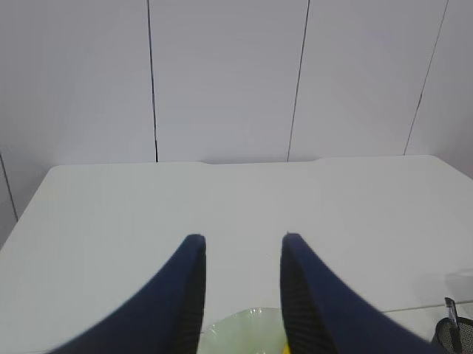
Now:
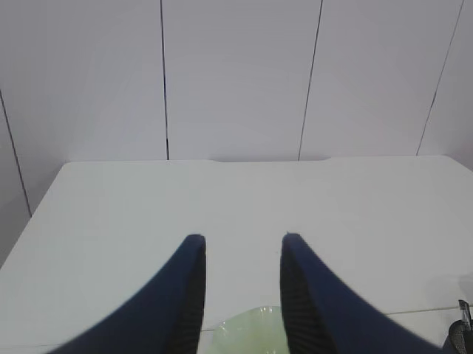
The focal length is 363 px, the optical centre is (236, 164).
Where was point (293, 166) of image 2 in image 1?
[283, 167]
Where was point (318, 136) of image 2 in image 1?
[307, 136]
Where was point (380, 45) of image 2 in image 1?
[367, 46]
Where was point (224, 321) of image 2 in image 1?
[213, 324]
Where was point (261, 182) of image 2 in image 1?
[251, 183]
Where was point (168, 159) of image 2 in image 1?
[157, 161]
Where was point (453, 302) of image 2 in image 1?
[440, 299]
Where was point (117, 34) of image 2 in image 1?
[104, 35]
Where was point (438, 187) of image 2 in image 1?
[425, 186]
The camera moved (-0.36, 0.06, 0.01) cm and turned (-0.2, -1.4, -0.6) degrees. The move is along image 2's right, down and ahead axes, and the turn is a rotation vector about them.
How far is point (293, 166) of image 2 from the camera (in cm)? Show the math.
Match in image 1: (283, 167)
Lens distortion: small
Without the rotation = (283, 167) rotated by (0.2, 1.4, 0.6) degrees = (292, 166)
Disparity in x = 292 - 293 = -1 px, too small to triangulate
Depth ≈ 100.2 cm
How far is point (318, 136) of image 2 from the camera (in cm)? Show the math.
Match in image 1: (307, 136)
Lens distortion: small
Without the rotation = (307, 136) rotated by (0.2, 1.4, 0.6) degrees = (317, 135)
Disparity in x = 317 - 318 = -1 px, too small to triangulate
Depth ≈ 101.2 cm
